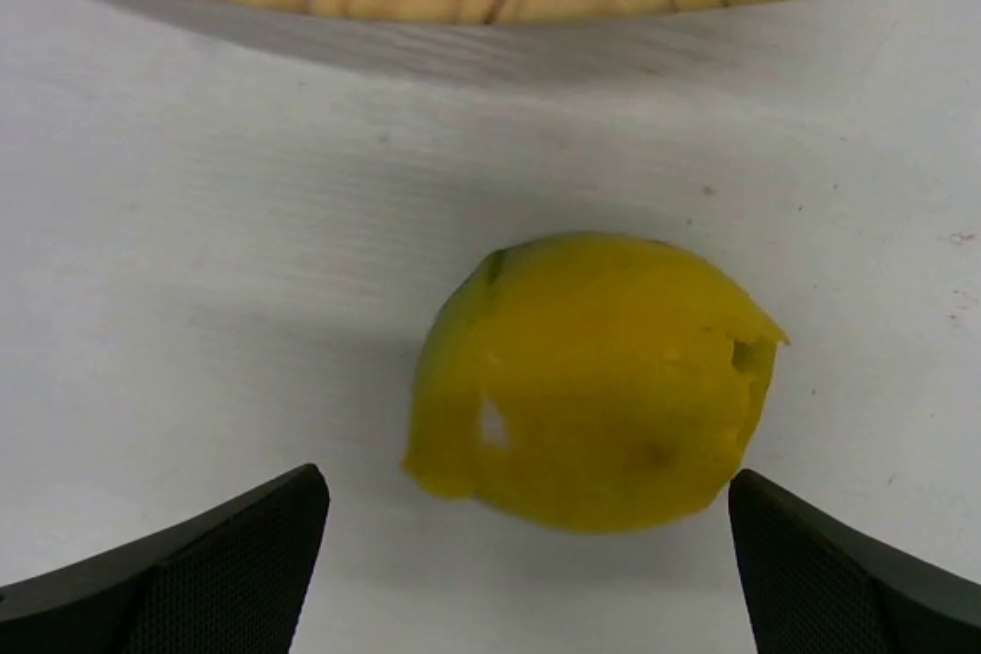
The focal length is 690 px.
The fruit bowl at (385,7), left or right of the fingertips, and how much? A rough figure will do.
19 mm left, roughly.
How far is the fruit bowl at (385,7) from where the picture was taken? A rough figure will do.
The fruit bowl at (385,7) sits about 102 mm away.
